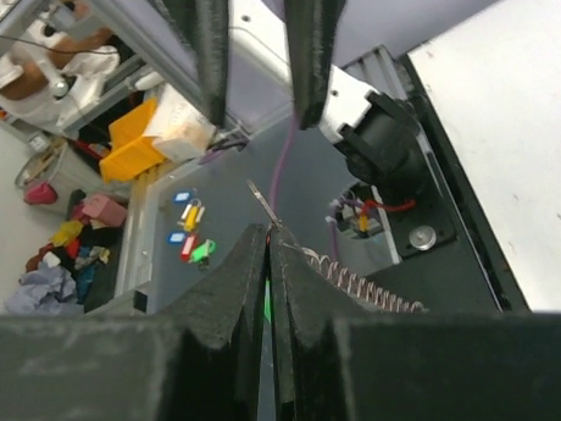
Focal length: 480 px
farther item, the point at (18,106) vs the point at (549,144): the point at (18,106)
3D dist the point at (18,106) to the point at (87,417): 157 centimetres
the point at (87,417) camera distance: 3 centimetres
depth excess of the point at (383,286) over the point at (75,363): 53 centimetres
additional distance the point at (168,166) beyond the point at (235,293): 88 centimetres
Distance (the point at (383,286), the point at (549,144)): 24 centimetres
